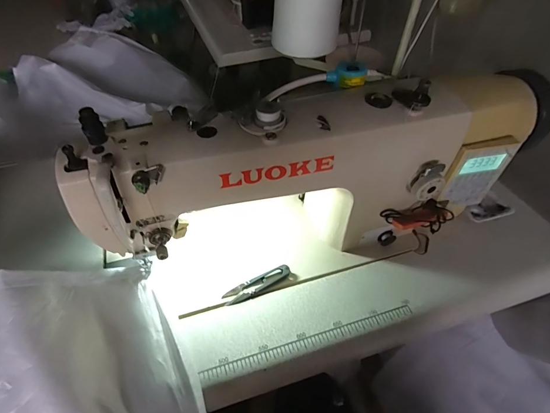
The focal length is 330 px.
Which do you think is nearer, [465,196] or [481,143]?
[481,143]

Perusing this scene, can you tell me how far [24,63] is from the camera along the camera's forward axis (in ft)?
3.19

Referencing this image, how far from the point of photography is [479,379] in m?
0.57

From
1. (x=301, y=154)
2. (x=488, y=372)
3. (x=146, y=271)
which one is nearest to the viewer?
(x=301, y=154)

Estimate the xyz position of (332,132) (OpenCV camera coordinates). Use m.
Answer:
(0.060, -0.079, 0.350)

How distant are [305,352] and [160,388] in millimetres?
176

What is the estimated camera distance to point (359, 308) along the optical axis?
450 millimetres

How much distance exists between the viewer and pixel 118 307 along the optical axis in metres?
0.41

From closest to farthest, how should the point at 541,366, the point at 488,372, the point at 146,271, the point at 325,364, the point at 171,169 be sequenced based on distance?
the point at 171,169, the point at 325,364, the point at 146,271, the point at 541,366, the point at 488,372

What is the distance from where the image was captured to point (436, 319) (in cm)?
45.9

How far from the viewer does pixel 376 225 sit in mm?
485

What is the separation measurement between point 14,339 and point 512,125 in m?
0.64

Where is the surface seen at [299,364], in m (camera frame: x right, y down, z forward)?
(0.030, 0.193, 0.404)

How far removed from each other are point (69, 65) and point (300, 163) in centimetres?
112.8

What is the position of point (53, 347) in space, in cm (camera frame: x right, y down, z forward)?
(-24.6, 15.7, 34.7)

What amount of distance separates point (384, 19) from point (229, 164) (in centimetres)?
103.3

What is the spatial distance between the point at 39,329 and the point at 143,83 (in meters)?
0.97

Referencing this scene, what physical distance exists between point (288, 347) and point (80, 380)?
0.24 m

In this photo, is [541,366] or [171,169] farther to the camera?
[541,366]

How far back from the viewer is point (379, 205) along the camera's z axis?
0.46 metres

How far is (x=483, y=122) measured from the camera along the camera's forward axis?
0.42 metres

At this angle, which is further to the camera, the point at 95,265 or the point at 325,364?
the point at 95,265

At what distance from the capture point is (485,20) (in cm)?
88.3
